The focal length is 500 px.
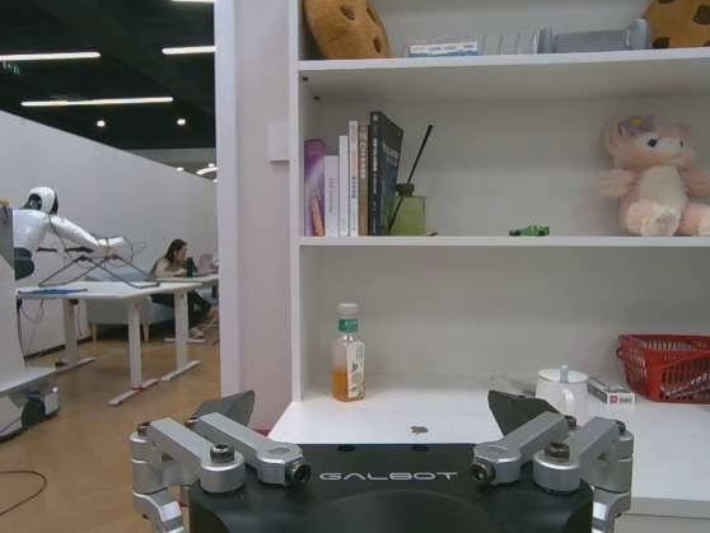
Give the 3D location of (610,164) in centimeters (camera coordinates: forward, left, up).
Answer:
(118.4, -59.6, 23.7)

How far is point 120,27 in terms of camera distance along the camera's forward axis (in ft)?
18.28

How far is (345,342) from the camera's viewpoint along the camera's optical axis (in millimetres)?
1036

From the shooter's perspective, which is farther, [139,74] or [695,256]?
[139,74]

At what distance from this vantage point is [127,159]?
223.04 inches

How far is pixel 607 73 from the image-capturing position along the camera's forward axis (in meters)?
1.01

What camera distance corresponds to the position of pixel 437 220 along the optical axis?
1.23 metres

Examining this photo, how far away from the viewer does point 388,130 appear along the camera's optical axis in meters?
1.11

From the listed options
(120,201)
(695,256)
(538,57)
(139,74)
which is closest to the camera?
(538,57)

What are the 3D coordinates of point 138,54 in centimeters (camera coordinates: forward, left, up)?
(618.3, 266.8, 261.2)

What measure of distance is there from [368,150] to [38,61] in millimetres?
7282

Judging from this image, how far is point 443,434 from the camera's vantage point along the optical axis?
0.82m

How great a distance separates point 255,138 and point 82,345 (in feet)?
15.43

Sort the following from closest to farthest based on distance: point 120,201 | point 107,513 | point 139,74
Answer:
point 107,513 → point 120,201 → point 139,74

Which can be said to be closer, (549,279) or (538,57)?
(538,57)

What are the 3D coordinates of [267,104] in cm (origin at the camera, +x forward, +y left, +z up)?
(126.3, 21.8, 40.3)

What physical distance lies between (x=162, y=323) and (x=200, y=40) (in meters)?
3.49

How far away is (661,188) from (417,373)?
0.68 metres

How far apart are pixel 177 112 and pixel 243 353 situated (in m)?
6.23

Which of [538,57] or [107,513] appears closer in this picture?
[538,57]

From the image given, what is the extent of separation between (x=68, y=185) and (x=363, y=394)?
4759 millimetres

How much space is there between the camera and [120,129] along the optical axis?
6.78 metres

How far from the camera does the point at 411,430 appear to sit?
0.84m
